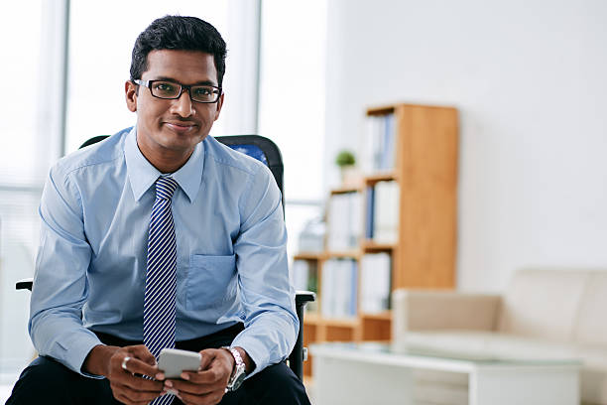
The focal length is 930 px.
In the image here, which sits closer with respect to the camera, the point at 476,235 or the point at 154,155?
the point at 154,155

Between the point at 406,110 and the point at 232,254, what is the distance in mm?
3153

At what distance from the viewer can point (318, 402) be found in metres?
3.93

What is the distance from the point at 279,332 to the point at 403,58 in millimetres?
3960

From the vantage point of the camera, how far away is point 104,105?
5.53 metres

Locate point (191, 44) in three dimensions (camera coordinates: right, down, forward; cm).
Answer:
(-22, -31, 182)

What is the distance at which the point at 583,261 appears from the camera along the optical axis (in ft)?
14.6

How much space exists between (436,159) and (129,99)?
3307mm

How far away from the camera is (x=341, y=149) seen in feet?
19.5

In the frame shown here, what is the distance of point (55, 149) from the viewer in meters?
5.45

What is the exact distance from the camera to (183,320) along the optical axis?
6.19ft

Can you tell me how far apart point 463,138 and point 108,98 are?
2.09m

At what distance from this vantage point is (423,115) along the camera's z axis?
4992 mm

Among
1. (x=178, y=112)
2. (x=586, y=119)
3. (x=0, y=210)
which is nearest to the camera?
(x=178, y=112)

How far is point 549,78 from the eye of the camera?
15.3 ft

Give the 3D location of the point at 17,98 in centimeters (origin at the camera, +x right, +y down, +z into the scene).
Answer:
(-165, -60, 539)

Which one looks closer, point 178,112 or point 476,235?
point 178,112

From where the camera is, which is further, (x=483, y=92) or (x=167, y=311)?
(x=483, y=92)

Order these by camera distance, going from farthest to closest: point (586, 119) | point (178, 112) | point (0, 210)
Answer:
1. point (0, 210)
2. point (586, 119)
3. point (178, 112)

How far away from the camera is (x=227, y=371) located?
1.62 metres

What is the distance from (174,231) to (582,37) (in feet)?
10.6

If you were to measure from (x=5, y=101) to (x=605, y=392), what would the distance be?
143 inches

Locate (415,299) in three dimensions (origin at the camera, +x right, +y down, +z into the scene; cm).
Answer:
(52, 45, 438)
